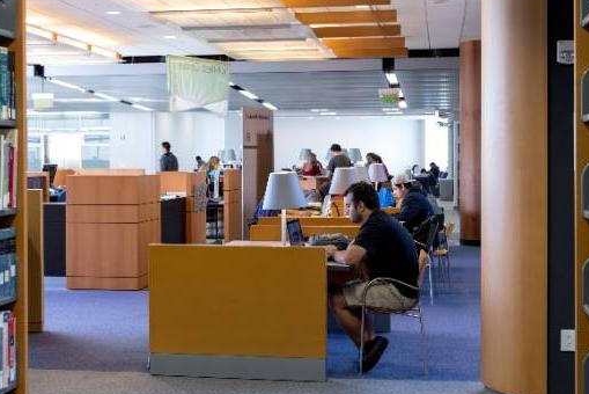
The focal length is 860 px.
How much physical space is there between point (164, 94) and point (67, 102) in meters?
5.05

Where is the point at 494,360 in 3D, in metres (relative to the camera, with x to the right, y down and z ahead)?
(1.13, 0.92, 4.84)

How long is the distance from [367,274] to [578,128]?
113 inches

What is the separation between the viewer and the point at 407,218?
883cm

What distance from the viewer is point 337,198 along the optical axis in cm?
1040

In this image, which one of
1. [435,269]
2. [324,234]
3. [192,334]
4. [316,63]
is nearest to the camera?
[192,334]

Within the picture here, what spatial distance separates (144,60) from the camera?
16.6 meters

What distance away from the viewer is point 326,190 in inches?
443

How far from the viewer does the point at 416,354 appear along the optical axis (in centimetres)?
621

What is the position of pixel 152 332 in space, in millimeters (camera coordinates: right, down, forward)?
(-919, 871, 5591)

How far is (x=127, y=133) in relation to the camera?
29.1 meters

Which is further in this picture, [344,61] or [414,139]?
[414,139]

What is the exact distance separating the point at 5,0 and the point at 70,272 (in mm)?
6347

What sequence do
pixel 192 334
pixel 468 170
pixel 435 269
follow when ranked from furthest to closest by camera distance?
pixel 468 170, pixel 435 269, pixel 192 334

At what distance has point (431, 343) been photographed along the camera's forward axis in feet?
21.6

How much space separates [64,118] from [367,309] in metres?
26.7

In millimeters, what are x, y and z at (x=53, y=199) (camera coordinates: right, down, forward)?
(-3745, 45, 13485)

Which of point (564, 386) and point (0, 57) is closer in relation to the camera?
point (0, 57)

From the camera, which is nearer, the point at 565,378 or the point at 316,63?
the point at 565,378

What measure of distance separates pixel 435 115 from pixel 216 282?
27.9 meters

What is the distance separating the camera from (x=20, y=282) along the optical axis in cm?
337

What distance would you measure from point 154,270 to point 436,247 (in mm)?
4786

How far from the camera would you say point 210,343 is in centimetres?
551
